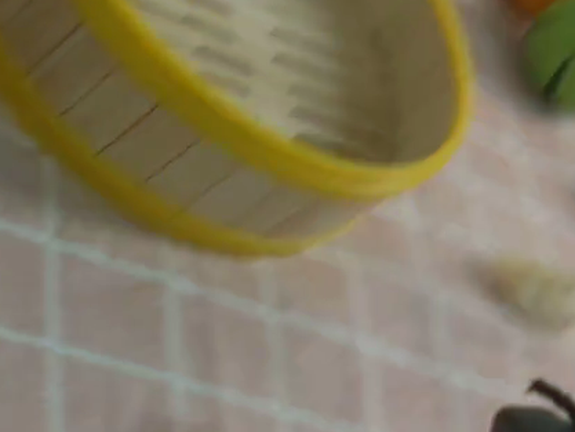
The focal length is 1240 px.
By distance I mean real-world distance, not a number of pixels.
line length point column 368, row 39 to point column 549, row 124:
23 cm
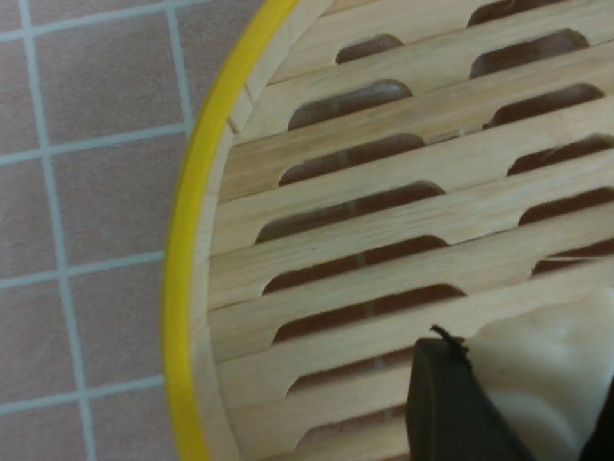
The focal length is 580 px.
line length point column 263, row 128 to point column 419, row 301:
7 cm
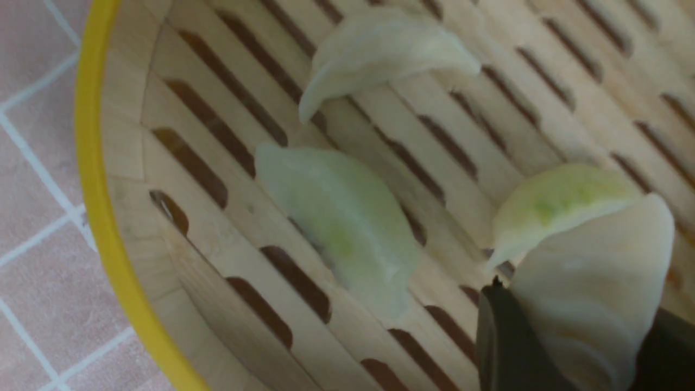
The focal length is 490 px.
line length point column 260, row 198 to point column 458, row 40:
9 cm
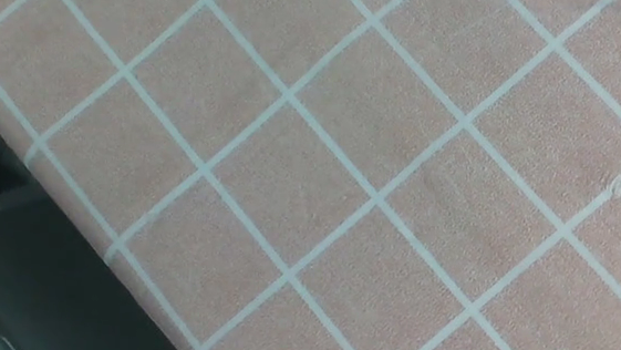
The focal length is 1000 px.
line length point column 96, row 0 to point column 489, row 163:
16 cm
